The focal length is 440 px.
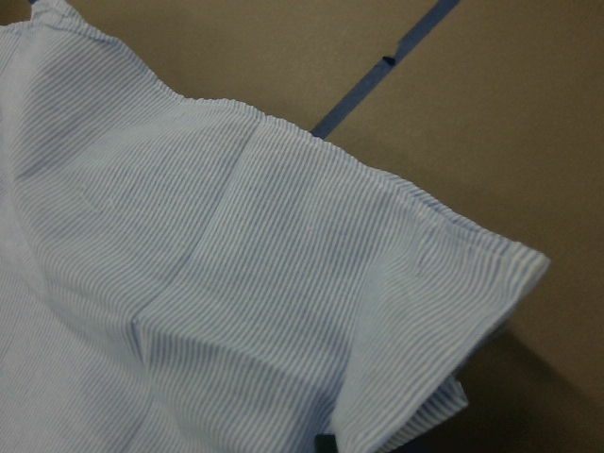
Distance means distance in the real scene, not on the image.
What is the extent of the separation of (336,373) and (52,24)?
10.23 inches

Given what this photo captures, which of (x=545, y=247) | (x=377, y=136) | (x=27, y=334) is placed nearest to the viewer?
(x=545, y=247)

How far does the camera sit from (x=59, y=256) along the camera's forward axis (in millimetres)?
222

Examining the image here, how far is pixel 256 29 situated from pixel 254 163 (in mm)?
112

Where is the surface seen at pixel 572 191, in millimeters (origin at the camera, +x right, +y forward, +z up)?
(118, 191, 15)

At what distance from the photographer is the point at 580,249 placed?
183 millimetres

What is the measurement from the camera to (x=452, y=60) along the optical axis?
22.9cm

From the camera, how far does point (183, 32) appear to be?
308 mm

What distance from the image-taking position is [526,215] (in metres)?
0.195

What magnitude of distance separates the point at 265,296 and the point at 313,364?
0.040 meters

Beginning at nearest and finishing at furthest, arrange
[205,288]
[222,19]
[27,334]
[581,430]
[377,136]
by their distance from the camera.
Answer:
[581,430] < [205,288] < [377,136] < [27,334] < [222,19]

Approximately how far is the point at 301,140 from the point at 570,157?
4.88 inches

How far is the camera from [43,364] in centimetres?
24.6

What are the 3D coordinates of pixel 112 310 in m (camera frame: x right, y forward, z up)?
(-0.091, 0.208, -0.041)

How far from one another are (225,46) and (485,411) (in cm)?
25.7

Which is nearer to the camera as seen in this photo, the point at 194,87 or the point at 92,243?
the point at 92,243

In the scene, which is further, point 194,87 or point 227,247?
point 194,87

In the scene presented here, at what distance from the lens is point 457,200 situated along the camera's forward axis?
207 mm

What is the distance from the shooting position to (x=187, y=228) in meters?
0.222

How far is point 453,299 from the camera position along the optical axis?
0.160m

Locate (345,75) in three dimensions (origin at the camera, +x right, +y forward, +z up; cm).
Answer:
(2.4, 24.9, 8.6)

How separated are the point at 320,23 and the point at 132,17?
0.523 ft

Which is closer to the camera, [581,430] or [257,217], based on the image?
[581,430]
